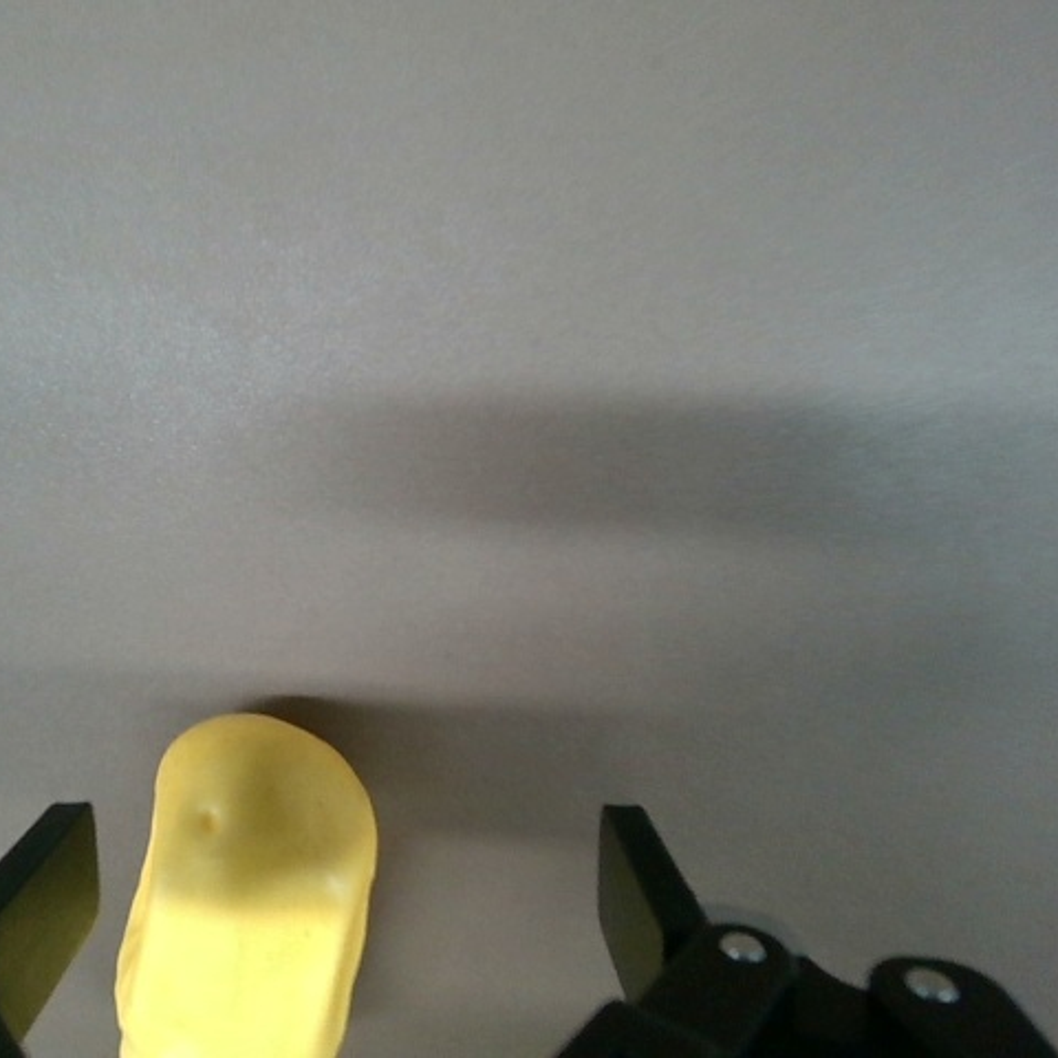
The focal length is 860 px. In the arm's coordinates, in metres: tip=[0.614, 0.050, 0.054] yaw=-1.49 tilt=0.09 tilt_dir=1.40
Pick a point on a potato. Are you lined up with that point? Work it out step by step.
Potato: at (243, 891)
Where the gripper would land: (365, 817)
Offset right in the image: about -0.022 m
Offset up in the image: about -0.008 m
Image right, in the arm's axes = (cos(yaw), sin(yaw)) = (cos(-1.49), sin(-1.49)) = (0.081, -0.997)
Image up, in the arm's axes = (-sin(yaw), cos(yaw)) = (0.997, 0.081)
Move = offset right * image right + offset up * image up = -0.022 * (0.081, -0.997) + (-0.008) * (0.997, 0.081) = (-0.010, 0.021) m
New position = tip + move = (0.614, 0.050) + (-0.010, 0.021) = (0.604, 0.071) m
Length of the move = sqrt((-0.010)^2 + 0.021^2) = 0.023 m
Lined up (within 0.02 m)? 0.023 >= 0.02, so no
